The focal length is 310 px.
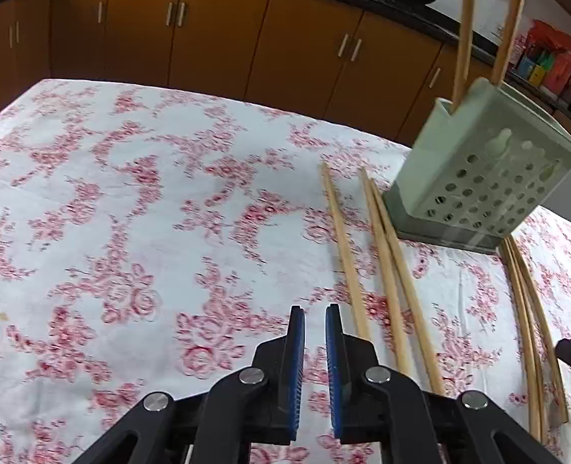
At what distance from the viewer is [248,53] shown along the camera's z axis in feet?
3.867

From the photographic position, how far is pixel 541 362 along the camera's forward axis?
184 mm

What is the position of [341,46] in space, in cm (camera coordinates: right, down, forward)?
(21.8, -78.2, 113.0)

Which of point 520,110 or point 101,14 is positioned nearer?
point 520,110

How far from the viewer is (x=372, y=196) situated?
267 millimetres

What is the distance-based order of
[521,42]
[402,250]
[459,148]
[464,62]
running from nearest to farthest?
[464,62] → [459,148] → [402,250] → [521,42]

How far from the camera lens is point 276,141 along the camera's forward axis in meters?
0.288

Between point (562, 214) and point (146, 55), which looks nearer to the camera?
point (146, 55)

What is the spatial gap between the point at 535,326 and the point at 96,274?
0.353 m

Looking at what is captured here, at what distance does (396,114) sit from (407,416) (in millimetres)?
1502

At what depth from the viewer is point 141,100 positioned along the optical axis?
28.7 centimetres

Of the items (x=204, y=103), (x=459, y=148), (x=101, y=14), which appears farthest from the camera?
(x=101, y=14)

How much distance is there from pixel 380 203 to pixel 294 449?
20.3cm

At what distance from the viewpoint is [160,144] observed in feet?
0.818

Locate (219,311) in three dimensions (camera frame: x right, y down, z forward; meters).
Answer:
(-0.037, 0.044, 0.166)

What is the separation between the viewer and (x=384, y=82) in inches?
48.42

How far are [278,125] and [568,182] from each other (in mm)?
2050

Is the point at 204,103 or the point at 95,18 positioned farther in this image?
the point at 95,18

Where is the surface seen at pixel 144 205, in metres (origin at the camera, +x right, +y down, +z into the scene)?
(-0.100, -0.019, 0.203)

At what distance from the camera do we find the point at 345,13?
3.346ft

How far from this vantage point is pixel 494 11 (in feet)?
4.068

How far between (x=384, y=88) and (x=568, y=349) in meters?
1.336

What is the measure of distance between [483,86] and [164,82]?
1.466m
